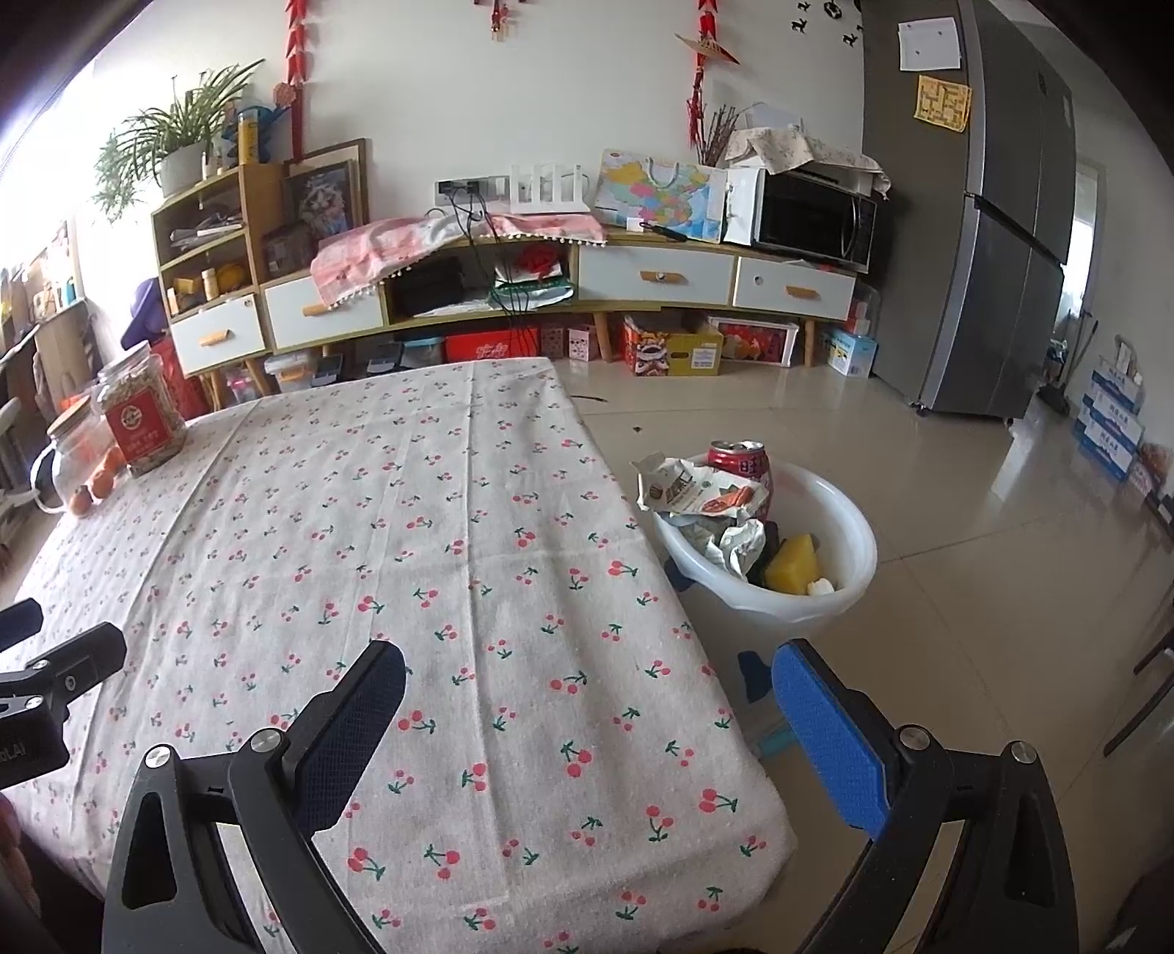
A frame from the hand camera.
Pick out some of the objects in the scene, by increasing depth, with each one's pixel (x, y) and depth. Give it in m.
- white plastic trash bin: [740, 626], 0.294 m
- red soda can: [748, 459], 0.343 m
- pink checkered cloth: [345, 266], 0.942 m
- framed picture: [323, 198], 0.976 m
- black microwave: [805, 215], 1.020 m

